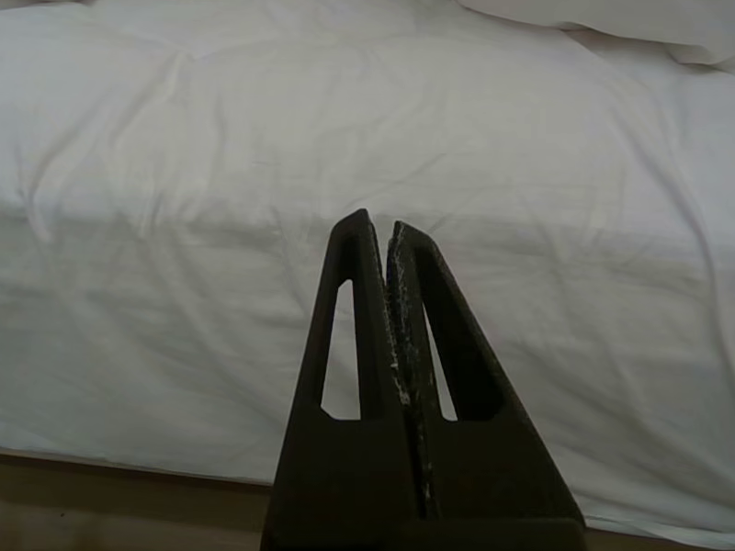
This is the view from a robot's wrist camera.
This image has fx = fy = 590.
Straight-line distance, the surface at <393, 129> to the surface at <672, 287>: 0.164 m.
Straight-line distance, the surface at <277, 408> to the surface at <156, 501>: 0.468 m.
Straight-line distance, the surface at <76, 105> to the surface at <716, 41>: 0.379 m.
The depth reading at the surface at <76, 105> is 0.344 m.
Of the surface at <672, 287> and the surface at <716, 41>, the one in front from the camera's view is the surface at <672, 287>.
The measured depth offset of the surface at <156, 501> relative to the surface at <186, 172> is 0.423 m.
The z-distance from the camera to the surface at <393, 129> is 0.320 m.
